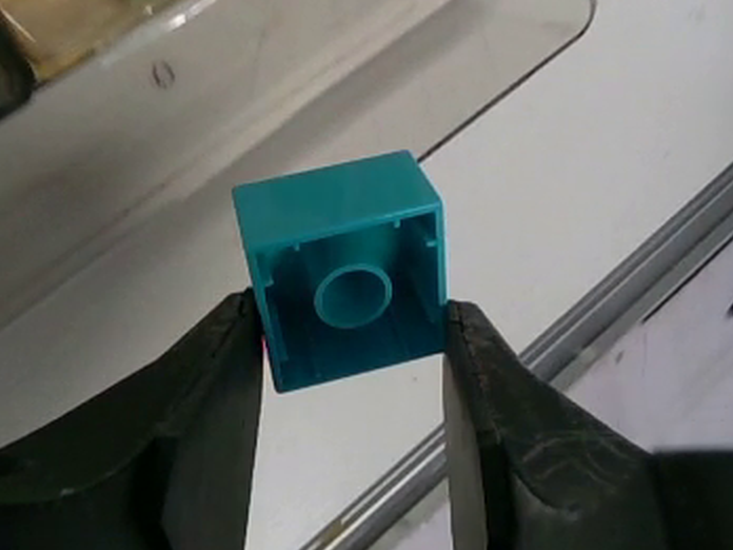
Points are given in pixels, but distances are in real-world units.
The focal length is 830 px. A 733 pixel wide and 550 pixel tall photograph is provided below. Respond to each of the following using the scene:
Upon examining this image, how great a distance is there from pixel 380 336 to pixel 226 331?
33mm

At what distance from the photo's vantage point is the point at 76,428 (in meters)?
0.088

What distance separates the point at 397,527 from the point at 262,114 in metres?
0.225

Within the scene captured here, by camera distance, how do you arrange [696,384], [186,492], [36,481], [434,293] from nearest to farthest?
[36,481]
[186,492]
[434,293]
[696,384]

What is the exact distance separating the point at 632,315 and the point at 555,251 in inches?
3.39

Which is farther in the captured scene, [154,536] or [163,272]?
[163,272]

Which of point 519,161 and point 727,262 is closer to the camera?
point 519,161

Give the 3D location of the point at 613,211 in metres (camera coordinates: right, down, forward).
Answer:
(0.121, -0.031, 0.401)

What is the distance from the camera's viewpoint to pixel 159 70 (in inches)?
9.47

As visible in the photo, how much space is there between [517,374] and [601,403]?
37.3 centimetres

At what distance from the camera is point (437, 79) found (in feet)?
0.994

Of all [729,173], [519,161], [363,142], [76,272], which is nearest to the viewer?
[76,272]

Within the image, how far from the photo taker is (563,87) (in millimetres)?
343

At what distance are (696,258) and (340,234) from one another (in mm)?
369

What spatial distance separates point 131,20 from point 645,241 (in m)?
0.328

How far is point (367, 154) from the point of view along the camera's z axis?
0.980 feet

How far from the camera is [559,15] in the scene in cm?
25.8

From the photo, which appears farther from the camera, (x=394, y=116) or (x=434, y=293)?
(x=394, y=116)

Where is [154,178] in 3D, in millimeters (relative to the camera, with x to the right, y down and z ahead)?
(-65, -30, 254)

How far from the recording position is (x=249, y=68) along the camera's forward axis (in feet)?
0.843

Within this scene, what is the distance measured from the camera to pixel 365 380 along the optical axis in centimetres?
34.8

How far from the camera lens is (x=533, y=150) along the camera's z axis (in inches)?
13.74

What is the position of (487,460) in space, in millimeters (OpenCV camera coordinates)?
(12, 18, 83)
